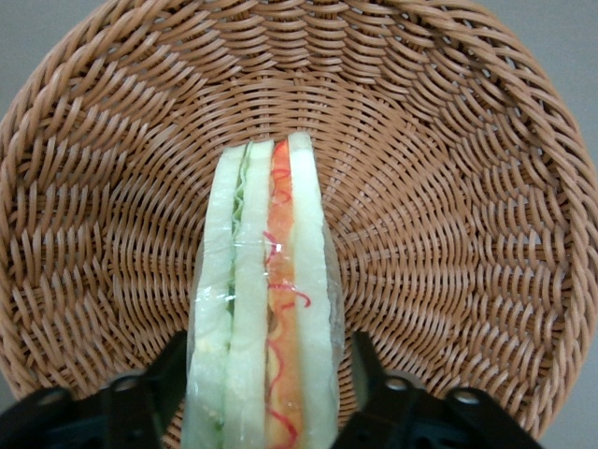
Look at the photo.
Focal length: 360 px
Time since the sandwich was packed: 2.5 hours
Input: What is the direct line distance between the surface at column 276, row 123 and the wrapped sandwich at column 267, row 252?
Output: 0.092 m
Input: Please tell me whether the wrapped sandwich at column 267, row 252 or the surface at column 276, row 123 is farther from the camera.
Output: the surface at column 276, row 123
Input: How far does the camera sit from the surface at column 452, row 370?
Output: 0.214 m
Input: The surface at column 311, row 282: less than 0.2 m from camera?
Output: yes
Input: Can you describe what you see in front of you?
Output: I see a round woven wicker basket resting on a plain grey surface. A sandwich in clear wrapping, with pale bread and visible fillings, is in front of it between two black gripper fingers.
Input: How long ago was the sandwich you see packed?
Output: The sandwich was packed 2.5 hours ago.
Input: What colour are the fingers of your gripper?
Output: Black
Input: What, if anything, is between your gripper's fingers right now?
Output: A sandwich in clear plastic wrapping is between my gripper's fingers.
